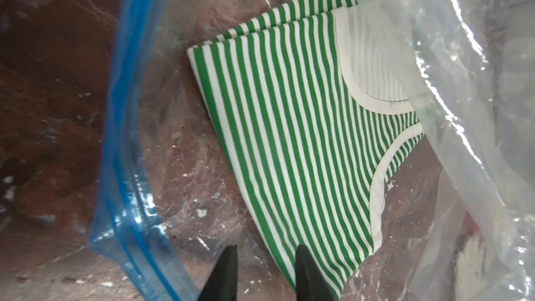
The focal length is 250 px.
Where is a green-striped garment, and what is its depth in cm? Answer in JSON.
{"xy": [318, 135], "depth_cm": 19.4}
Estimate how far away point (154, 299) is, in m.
0.137
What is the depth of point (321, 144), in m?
0.197
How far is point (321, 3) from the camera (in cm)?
19.4
